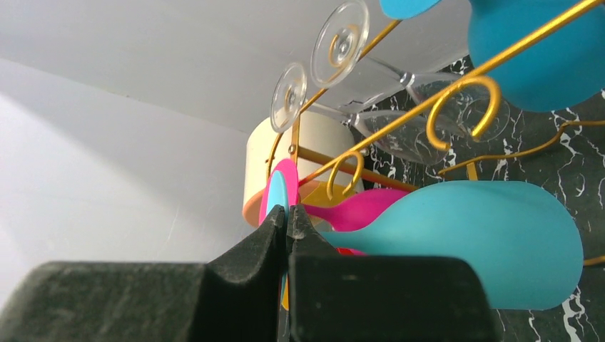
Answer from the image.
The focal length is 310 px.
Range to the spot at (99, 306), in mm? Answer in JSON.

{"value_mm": 30}

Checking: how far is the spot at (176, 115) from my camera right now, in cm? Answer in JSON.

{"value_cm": 89.3}

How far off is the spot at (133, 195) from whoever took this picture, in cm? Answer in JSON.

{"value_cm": 79.4}

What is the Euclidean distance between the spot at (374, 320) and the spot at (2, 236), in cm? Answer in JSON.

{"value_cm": 90.5}

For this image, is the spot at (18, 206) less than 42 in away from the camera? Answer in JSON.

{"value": true}

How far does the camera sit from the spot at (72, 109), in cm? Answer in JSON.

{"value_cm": 76.4}

